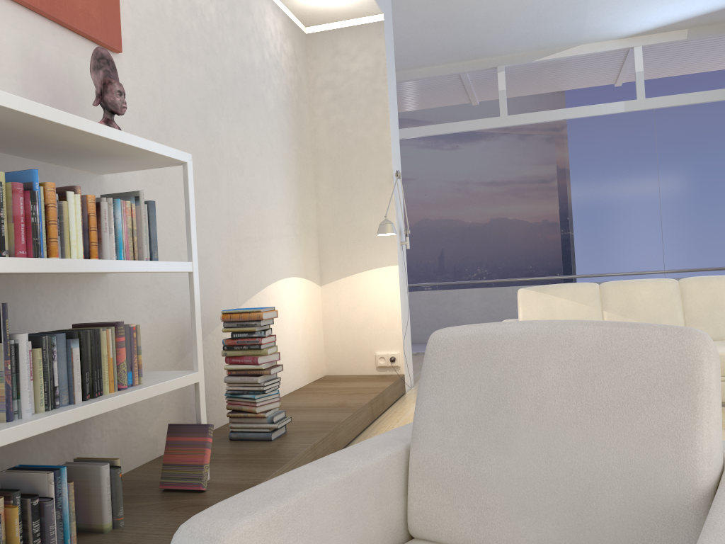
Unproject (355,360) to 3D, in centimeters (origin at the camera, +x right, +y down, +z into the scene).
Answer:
(-6, 77, 543)

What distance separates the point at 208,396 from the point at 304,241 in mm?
1932

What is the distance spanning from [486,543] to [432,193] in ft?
38.8

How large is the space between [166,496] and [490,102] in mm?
13014

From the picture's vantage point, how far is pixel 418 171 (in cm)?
1276

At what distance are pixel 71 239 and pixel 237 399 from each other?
1552mm

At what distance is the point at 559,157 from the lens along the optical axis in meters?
14.8

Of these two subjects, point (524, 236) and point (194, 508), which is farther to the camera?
point (524, 236)

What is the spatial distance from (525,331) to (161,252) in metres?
2.31

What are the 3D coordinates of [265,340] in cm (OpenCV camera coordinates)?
(-52, 36, 335)

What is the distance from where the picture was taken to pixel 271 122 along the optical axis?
4693 millimetres

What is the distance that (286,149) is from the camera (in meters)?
4.94

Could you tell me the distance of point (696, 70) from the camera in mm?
8309

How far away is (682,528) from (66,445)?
89.0 inches

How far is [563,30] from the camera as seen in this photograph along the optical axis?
6866mm

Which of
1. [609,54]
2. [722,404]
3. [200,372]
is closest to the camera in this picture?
[200,372]

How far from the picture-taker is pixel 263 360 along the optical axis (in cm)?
334

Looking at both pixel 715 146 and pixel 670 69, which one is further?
pixel 670 69

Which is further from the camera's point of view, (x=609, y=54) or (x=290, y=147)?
(x=609, y=54)

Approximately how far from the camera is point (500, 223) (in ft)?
44.5

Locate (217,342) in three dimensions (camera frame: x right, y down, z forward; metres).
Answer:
(-0.86, 0.42, 3.73)

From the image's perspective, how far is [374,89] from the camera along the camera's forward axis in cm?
538

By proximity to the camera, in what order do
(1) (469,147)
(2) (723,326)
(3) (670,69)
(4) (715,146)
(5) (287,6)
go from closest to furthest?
(2) (723,326) < (5) (287,6) < (4) (715,146) < (3) (670,69) < (1) (469,147)
